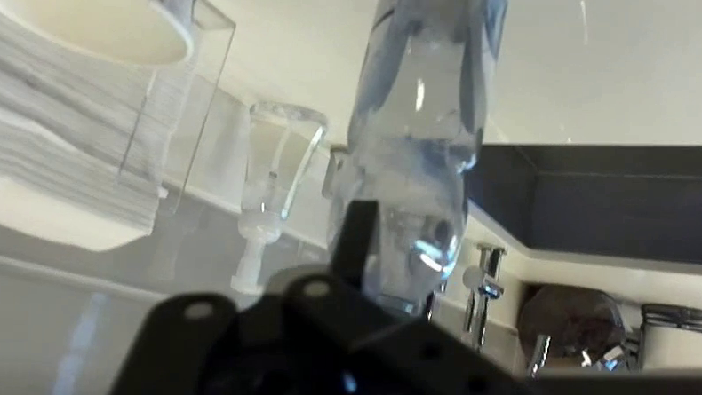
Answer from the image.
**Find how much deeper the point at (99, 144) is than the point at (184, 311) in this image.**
around 33.2 cm

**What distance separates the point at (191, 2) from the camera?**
around 28.3 cm

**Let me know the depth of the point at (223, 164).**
around 67.8 cm

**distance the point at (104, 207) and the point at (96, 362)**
around 20.9 cm

